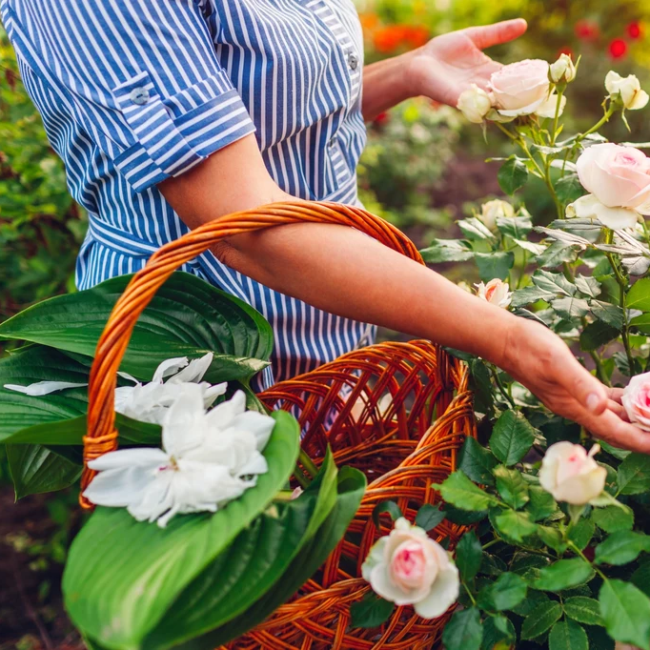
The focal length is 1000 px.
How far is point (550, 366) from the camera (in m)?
0.790
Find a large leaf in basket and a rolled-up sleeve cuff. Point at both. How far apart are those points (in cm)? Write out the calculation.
Large leaf in basket: pixel (156, 328), depth ~ 90.9 cm
Rolled-up sleeve cuff: pixel (177, 126), depth ~ 82.4 cm
Difference in the image plane ~ 17.2 cm
Depth difference = 90.9 - 82.4 = 8.5 cm
Total distance = sqrt(difference in the image plane**2 + depth difference**2) = sqrt(17.2**2 + 8.5**2) = 19.2 cm
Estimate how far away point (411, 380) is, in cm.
107.9
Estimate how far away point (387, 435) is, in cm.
114.2
